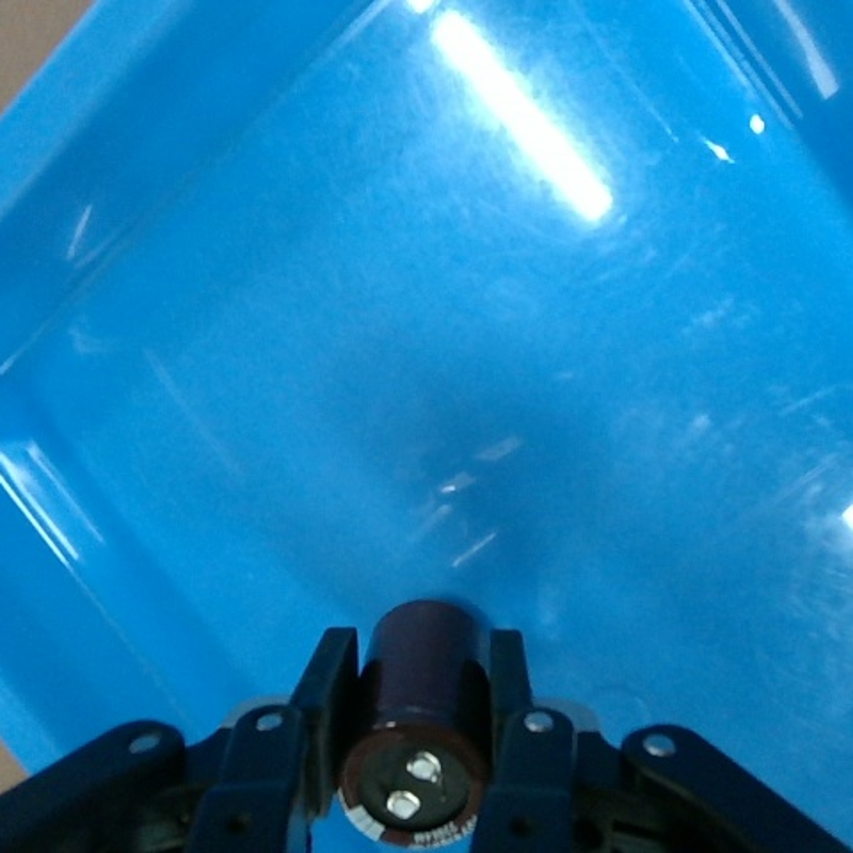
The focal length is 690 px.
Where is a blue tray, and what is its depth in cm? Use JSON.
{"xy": [590, 318], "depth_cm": 15.7}
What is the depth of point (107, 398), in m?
0.185
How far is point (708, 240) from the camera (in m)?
0.148
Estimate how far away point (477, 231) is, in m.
0.157
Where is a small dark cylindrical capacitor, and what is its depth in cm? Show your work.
Position in the image: (416, 765)
Endpoints: (361, 712), (490, 737)
Size in the image = √((490 − 361)² + (737 − 712)²) = 131 px
Real size ≈ 2.5 cm
Distance = focal length × real size ÷ size in the image = 690 × 2.5 ÷ 131 = 13.2 cm
